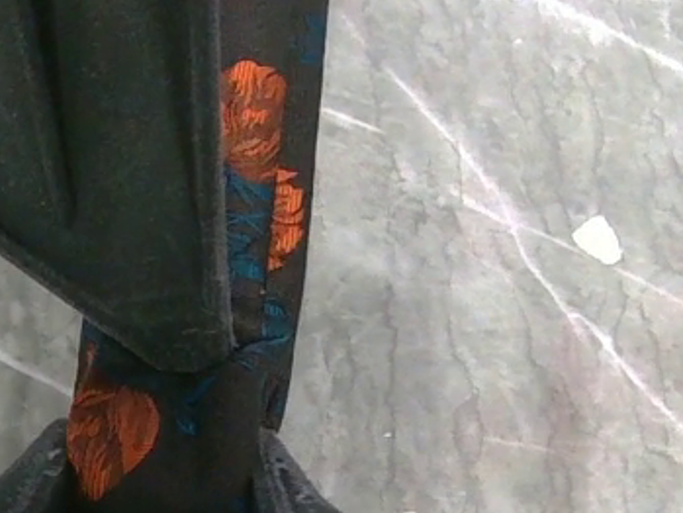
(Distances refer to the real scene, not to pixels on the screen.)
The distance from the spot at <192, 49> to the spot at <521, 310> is 94 mm.
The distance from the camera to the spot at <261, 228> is 157 mm.
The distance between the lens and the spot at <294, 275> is 162 mm.
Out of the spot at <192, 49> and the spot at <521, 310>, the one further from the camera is the spot at <521, 310>.
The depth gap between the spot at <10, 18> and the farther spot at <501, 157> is 85 mm.
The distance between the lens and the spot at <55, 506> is 95 mm.
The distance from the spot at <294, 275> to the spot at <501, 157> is 53 mm.
